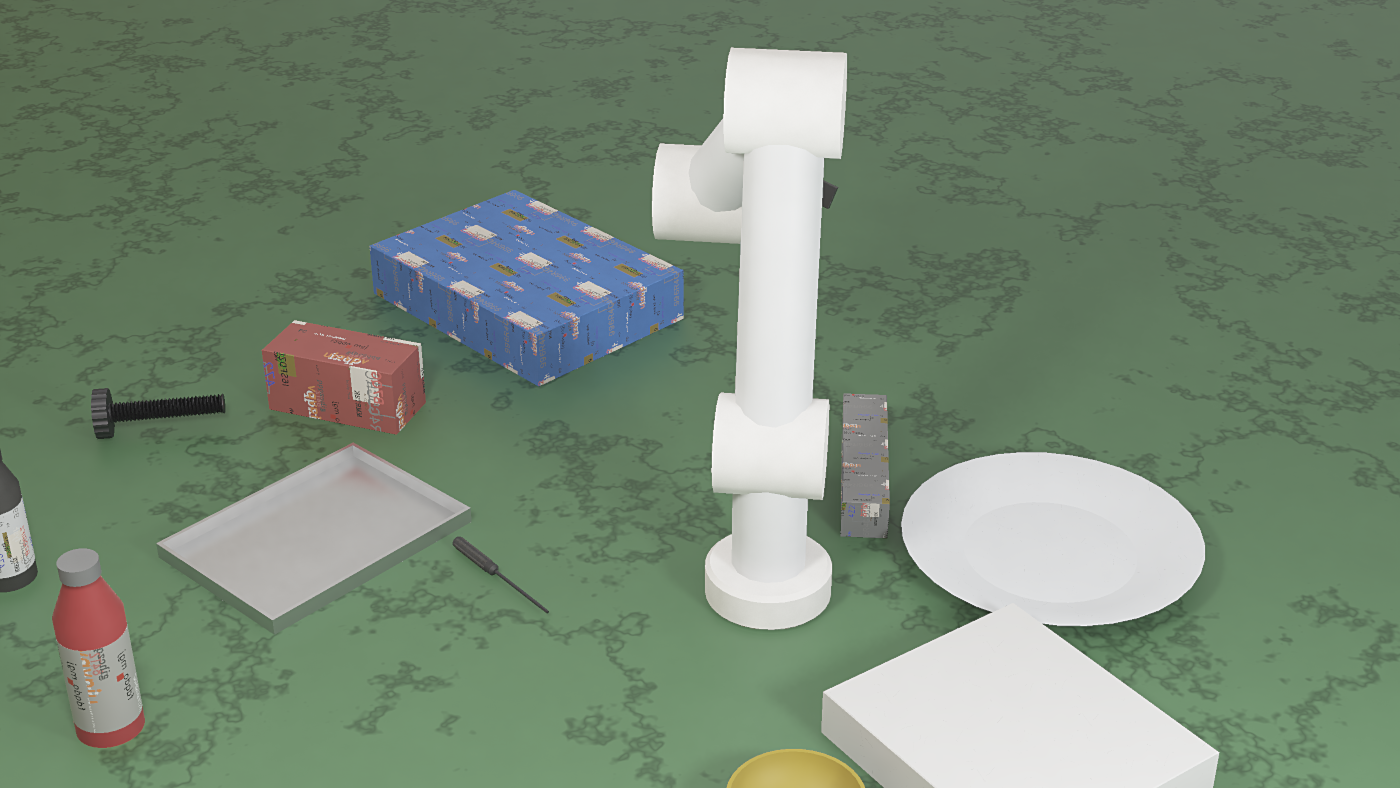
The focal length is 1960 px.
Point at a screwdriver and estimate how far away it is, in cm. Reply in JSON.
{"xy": [487, 565], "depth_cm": 169.0}
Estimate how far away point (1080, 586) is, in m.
1.675
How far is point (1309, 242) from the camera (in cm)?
224.3
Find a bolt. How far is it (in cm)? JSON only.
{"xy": [146, 409], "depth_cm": 187.2}
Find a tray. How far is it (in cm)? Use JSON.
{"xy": [313, 536], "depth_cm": 173.8}
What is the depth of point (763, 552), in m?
1.611
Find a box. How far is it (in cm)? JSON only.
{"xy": [344, 376], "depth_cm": 187.3}
